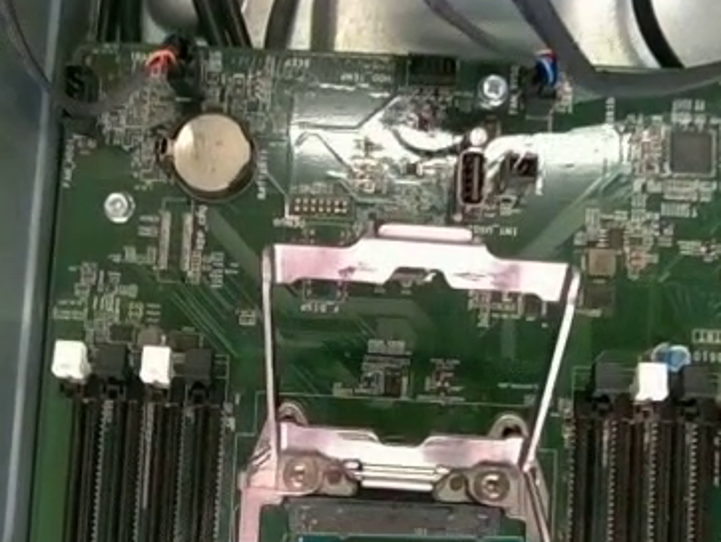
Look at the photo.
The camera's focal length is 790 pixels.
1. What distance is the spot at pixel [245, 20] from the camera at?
The distance between the lens and the spot at pixel [245, 20] is 22.9 cm.
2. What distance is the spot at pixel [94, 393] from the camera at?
The distance between the lens and the spot at pixel [94, 393] is 19.1 cm.
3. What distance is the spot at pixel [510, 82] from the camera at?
The distance between the lens and the spot at pixel [510, 82] is 20.8 cm.
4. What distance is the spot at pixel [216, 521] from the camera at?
The distance between the lens and the spot at pixel [216, 521] is 19.1 cm.
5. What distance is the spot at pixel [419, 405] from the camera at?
The distance between the lens and the spot at pixel [419, 405] is 19.7 cm.
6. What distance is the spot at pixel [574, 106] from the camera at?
The distance between the lens and the spot at pixel [574, 106] is 20.8 cm.
